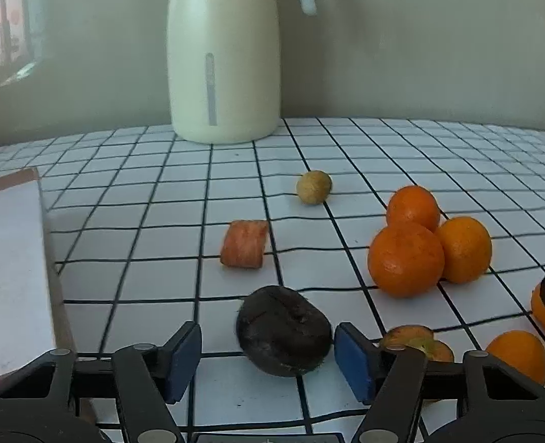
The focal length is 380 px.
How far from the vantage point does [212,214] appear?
0.921ft

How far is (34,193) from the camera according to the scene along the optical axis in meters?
0.252

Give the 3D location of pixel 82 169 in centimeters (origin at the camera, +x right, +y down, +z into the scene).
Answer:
(-20.2, -5.7, 36.5)

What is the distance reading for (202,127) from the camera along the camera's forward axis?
39.9 cm

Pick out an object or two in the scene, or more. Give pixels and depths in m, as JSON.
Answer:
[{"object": "dark wrinkled fruit", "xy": [284, 330], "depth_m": 0.145}, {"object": "cream thermos jug", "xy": [224, 37], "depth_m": 0.355}, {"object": "small brownish fruit", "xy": [314, 187], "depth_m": 0.280}]

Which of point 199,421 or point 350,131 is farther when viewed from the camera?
point 350,131

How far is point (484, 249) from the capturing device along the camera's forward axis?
0.192 meters

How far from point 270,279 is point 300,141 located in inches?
9.66

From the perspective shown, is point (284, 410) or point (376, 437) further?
point (284, 410)

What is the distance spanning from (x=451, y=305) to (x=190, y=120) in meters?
0.324

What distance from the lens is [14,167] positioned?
1.258 feet

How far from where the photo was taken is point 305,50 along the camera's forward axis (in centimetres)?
49.5

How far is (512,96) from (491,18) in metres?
0.146

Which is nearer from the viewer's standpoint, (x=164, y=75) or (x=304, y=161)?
(x=304, y=161)

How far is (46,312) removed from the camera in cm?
18.0

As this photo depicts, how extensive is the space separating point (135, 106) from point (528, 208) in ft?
1.669

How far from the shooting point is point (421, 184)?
32.9 centimetres

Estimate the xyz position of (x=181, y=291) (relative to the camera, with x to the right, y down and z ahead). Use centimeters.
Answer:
(-5.1, 3.9, 20.4)
